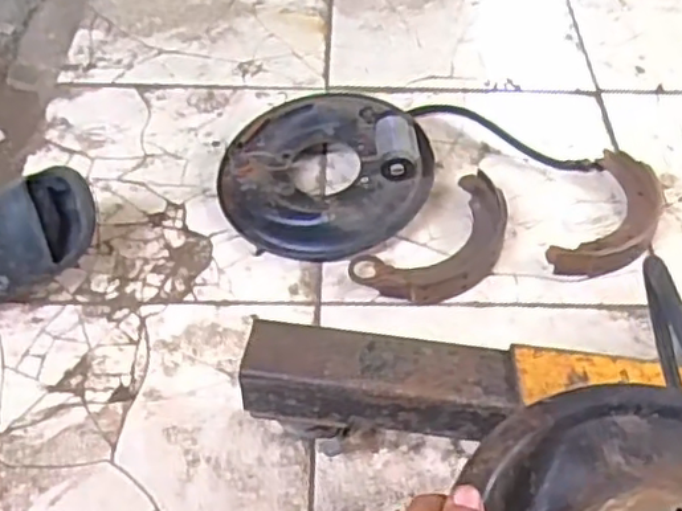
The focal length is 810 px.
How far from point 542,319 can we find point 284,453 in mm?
328

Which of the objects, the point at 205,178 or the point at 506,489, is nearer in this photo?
the point at 506,489

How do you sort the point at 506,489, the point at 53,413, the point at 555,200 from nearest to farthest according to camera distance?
the point at 506,489 → the point at 53,413 → the point at 555,200

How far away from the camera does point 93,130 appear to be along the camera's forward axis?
1.106 metres

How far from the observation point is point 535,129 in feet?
3.663

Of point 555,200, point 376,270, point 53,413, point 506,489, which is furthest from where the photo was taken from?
point 555,200

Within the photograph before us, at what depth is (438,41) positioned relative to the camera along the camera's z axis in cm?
124.7

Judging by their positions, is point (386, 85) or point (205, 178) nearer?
point (205, 178)

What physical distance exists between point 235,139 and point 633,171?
20.35 inches

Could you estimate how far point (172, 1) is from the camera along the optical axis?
50.98 inches

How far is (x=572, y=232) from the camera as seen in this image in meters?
1.007

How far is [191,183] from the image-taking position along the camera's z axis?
40.84 inches

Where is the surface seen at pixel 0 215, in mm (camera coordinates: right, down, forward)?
(-357, -42, 853)

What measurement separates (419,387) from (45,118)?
72.1 centimetres

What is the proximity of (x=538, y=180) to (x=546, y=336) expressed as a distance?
0.252m

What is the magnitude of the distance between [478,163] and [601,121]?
0.694ft

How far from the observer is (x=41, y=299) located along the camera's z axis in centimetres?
92.4

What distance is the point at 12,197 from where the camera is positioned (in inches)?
33.90

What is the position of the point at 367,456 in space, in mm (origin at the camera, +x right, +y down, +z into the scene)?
(26, 199, 801)

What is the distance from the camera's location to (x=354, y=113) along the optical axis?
3.462ft

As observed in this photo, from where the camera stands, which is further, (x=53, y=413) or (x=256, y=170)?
(x=256, y=170)

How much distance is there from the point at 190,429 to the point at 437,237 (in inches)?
14.69

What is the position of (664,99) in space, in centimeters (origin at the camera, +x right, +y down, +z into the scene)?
(47.2, -22.7, 117.2)
